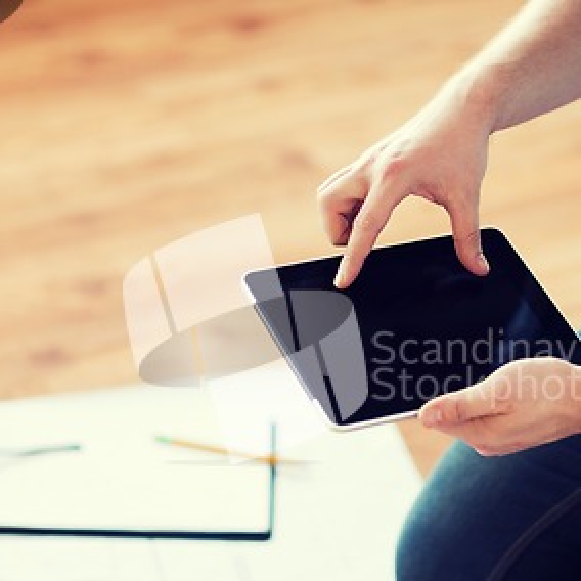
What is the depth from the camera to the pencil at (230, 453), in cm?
269.0
